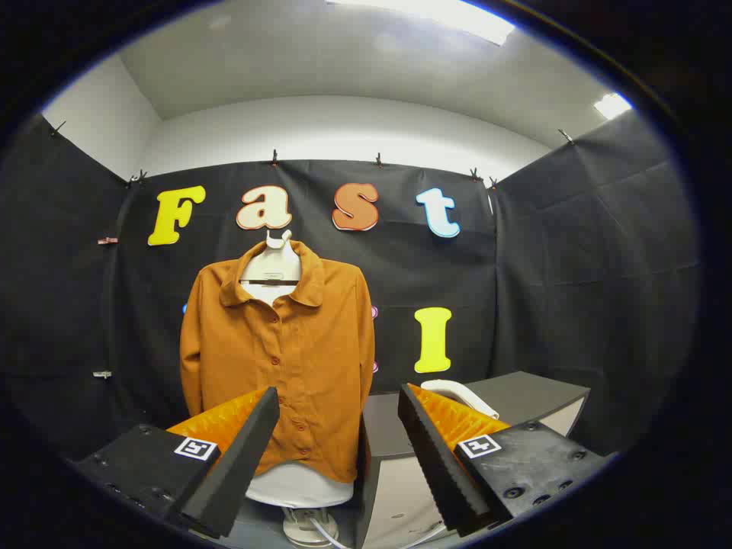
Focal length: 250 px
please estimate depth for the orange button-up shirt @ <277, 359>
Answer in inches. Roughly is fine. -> 18
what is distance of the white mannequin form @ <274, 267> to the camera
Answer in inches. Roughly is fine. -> 21
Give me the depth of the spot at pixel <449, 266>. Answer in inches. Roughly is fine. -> 42
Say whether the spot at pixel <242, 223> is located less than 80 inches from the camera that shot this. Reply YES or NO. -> YES.
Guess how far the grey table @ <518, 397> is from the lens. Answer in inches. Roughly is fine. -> 17
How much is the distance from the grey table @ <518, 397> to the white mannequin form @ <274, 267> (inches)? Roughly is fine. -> 26
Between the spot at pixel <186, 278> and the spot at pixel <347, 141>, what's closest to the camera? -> spot at pixel <186, 278>
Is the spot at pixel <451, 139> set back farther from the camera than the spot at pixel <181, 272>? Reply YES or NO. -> YES.
